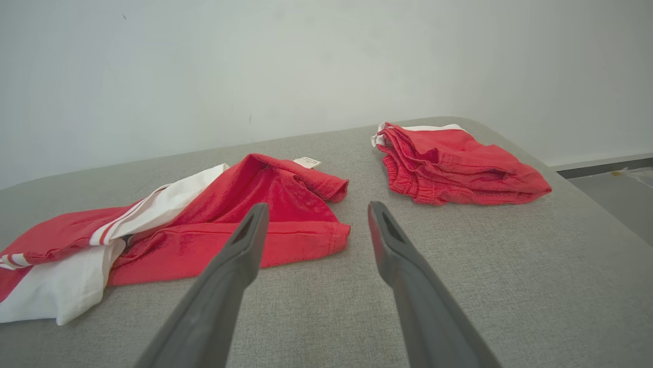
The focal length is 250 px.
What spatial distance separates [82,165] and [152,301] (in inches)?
26.54

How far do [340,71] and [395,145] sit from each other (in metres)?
0.354

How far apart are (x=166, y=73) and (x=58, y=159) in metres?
0.407

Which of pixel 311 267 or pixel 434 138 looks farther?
pixel 434 138

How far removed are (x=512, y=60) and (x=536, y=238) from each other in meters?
0.552

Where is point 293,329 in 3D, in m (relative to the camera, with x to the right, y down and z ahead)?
(-0.029, 0.104, 0.199)

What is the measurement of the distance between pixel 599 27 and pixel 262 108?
2.703 feet

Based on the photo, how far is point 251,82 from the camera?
56.6cm

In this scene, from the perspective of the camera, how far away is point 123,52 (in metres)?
0.507

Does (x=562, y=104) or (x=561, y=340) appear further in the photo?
(x=562, y=104)

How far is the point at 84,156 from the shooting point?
0.627m

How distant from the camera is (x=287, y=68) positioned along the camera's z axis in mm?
556

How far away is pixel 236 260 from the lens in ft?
0.261

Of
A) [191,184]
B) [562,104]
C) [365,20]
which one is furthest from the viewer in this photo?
[562,104]

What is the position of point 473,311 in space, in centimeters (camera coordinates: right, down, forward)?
(11.7, 8.9, 19.6)

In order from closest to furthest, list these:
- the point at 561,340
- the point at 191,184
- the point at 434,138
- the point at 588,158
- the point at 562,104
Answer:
the point at 561,340 → the point at 191,184 → the point at 434,138 → the point at 562,104 → the point at 588,158

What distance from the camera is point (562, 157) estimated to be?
744mm

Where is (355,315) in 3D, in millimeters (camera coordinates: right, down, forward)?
(23, 94, 203)

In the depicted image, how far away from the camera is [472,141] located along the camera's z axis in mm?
363

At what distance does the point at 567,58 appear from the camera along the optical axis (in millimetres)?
579

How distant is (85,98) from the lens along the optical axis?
1.802 feet

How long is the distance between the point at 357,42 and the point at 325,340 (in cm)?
57.4
